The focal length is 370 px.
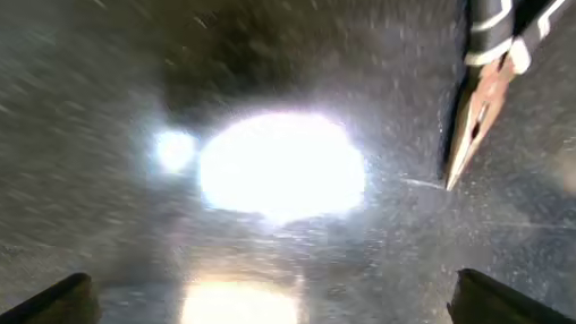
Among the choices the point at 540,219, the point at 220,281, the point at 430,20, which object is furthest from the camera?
the point at 540,219

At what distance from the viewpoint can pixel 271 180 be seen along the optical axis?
21.1 cm

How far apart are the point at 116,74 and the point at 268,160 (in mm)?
92

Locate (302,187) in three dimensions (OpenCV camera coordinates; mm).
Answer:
(8, 15, 216)

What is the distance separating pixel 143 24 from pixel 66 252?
0.449 ft

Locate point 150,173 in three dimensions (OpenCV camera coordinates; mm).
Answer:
(-77, 7, 199)

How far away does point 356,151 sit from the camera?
21.4 centimetres

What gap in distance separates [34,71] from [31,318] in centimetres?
14.7

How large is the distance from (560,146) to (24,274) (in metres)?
0.332

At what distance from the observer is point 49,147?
186 mm

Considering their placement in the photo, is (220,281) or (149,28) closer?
(149,28)

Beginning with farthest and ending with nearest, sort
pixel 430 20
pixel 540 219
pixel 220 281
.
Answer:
pixel 540 219 > pixel 220 281 > pixel 430 20

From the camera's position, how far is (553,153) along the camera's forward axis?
235 mm

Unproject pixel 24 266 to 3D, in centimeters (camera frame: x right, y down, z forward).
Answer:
(-15.4, 6.1, 20.4)

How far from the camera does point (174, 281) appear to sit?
0.728ft

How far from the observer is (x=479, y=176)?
0.232 meters

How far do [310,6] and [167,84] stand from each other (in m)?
0.083

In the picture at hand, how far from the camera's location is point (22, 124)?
0.593 feet

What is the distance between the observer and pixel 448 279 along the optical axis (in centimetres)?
25.5

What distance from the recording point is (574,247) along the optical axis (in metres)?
0.262

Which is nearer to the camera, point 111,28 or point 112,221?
point 111,28

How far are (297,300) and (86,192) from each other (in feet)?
0.478

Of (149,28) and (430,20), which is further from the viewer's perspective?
(430,20)
